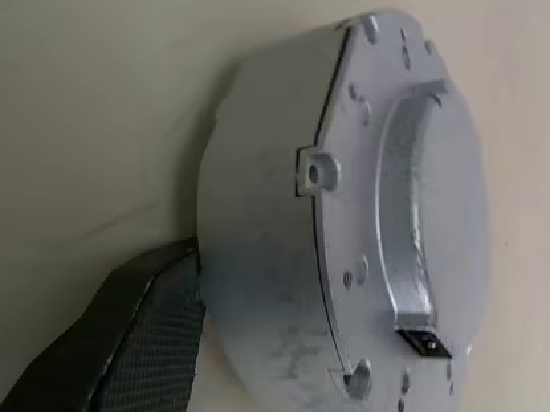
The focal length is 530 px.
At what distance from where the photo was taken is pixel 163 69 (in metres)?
0.103

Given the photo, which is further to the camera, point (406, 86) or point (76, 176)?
point (406, 86)

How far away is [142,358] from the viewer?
7.1 cm

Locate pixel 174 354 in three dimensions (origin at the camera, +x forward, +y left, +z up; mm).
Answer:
(83, 15, -23)

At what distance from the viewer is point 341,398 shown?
0.091 meters

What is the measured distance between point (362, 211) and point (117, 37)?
2.10 inches

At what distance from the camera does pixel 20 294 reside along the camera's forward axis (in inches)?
3.11

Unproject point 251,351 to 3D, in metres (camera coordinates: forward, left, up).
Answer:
(0.094, 0.004, -0.026)

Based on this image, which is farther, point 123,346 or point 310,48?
point 310,48

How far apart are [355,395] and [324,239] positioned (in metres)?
0.030

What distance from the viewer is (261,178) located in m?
0.087

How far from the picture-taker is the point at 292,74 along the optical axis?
0.327 ft

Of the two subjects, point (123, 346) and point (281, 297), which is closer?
point (123, 346)

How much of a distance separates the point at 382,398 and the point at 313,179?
0.043 meters

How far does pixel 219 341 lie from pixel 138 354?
0.030 m

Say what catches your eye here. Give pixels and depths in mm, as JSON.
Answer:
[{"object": "motor housing", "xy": [292, 273], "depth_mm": 84}]

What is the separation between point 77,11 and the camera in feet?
0.296

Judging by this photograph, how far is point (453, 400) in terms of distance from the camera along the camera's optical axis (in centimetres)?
11.7
